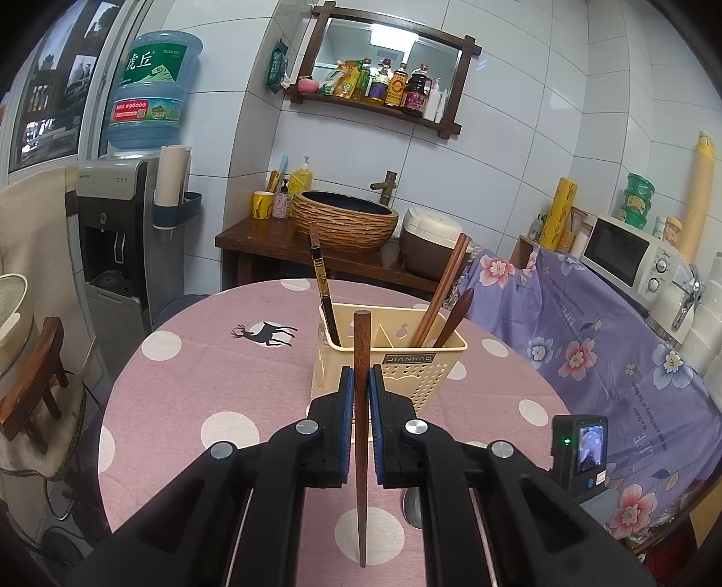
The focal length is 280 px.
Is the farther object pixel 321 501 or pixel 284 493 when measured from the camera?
pixel 321 501

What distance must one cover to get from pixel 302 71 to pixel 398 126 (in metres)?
0.509

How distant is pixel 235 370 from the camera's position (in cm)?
36.2

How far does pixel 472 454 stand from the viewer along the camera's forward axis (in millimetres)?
70

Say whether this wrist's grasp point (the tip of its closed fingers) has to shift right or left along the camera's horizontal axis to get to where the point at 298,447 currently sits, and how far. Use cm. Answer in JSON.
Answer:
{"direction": "left", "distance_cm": 1.7}

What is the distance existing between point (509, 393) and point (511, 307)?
49.4 centimetres

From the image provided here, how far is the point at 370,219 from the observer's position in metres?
0.834

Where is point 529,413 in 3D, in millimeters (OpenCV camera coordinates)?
(308, 203, 414)

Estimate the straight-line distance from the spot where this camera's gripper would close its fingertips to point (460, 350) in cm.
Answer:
16.6

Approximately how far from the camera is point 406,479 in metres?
0.065

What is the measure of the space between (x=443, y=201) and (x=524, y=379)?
37.36 inches

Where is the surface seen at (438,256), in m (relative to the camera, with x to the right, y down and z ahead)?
(0.234, -0.143, 0.812)

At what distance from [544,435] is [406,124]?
1.224 meters

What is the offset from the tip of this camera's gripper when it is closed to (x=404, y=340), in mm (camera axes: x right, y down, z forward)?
(51, 10, 195)

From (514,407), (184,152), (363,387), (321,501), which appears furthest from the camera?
(184,152)

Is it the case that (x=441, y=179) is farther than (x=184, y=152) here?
Yes

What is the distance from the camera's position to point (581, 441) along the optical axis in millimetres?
166

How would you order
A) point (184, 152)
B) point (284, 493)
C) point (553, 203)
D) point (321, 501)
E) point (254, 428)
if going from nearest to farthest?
point (284, 493) < point (321, 501) < point (254, 428) < point (184, 152) < point (553, 203)

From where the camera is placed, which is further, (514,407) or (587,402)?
(587,402)

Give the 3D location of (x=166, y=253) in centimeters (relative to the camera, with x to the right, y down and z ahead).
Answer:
(-65.7, -16.6, 75.5)

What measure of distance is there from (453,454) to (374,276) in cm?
80.5

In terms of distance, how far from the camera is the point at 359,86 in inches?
34.91

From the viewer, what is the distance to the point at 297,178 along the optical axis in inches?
42.25

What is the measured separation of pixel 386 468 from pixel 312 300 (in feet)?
1.758

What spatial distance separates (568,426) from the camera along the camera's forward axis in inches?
7.14

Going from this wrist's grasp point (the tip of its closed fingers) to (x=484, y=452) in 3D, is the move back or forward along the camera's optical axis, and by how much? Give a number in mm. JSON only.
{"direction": "back", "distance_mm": 62}

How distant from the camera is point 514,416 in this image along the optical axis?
0.404m
